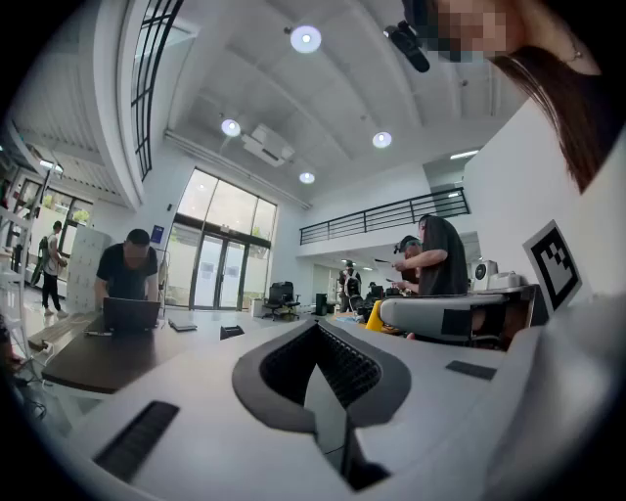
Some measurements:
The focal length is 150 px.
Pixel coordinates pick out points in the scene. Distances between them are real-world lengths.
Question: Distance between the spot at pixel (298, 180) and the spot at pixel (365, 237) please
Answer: Taking depth into account, the spot at pixel (298, 180) and the spot at pixel (365, 237) are 3.33 m apart.

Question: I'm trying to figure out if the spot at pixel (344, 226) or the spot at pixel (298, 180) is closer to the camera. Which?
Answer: In the comparison between the spot at pixel (344, 226) and the spot at pixel (298, 180), the closer to the camera is the spot at pixel (344, 226).

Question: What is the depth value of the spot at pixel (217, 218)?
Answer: Looking through the camera, the spot at pixel (217, 218) is about 3.61 m away.

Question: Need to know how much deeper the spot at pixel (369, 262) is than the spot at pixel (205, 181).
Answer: The depth of the spot at pixel (369, 262) minus the depth of the spot at pixel (205, 181) comes out to 2.04 m.

